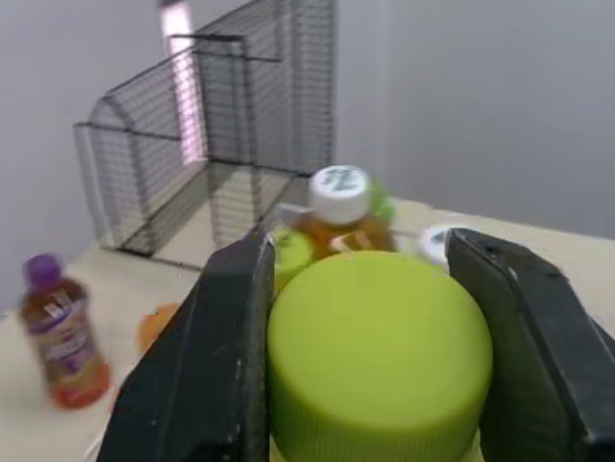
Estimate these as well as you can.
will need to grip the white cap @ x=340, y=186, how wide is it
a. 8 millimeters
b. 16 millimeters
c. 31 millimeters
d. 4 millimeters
c. 31 millimeters
